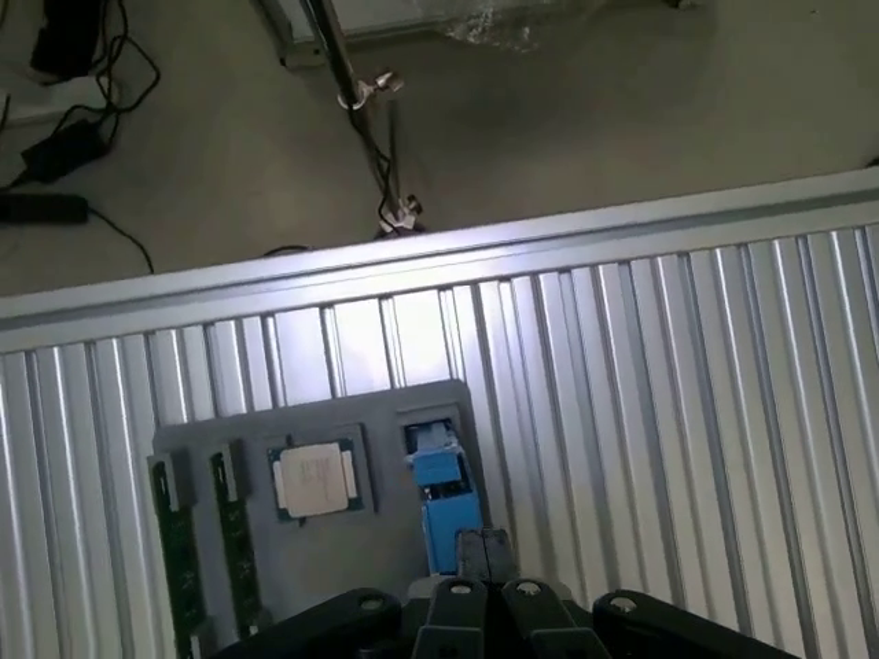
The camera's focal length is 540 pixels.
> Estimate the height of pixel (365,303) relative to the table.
0.000 metres.
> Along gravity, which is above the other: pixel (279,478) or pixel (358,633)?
Pixel (358,633).
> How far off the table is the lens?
0.354 metres.
